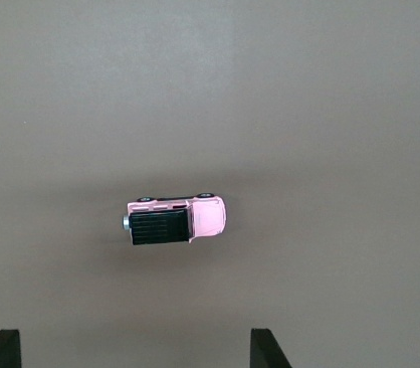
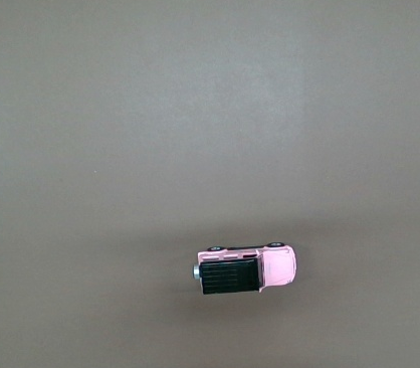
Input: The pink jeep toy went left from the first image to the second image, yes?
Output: No.
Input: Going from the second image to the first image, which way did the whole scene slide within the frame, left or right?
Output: Left.
